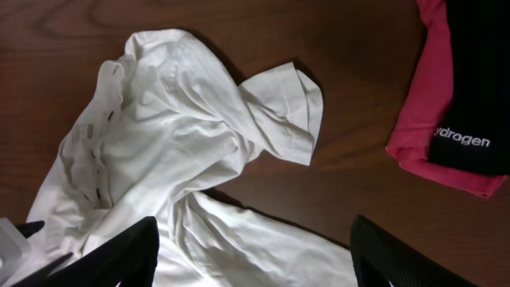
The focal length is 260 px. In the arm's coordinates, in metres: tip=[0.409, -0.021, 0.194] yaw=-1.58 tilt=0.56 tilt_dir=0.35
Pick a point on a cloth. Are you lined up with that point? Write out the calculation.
Cloth: pixel (172, 127)
Going straight down, the gripper lands at: (291, 190)
Offset right in the picture ≈ -0.149 m
Offset up in the picture ≈ 0.074 m
Picture right, in the arm's axes = (cos(yaw), sin(yaw)) = (cos(-1.58), sin(-1.58)) = (-0.009, -1.000)
Picture up, in the arm's axes = (-sin(yaw), cos(yaw)) = (1.000, -0.009)
Move = offset right × picture right + offset up × picture up = -0.149 × (-0.009, -1.000) + 0.074 × (1.000, -0.009) = (0.075, 0.148) m
Goal = tip + move = (0.409, -0.021) + (0.075, 0.148) = (0.484, 0.127) m
Distance to move = √(0.075² + 0.148²) = 0.166 m
Lined up (within 0.02 m)? 0.166 ≥ 0.02, so no
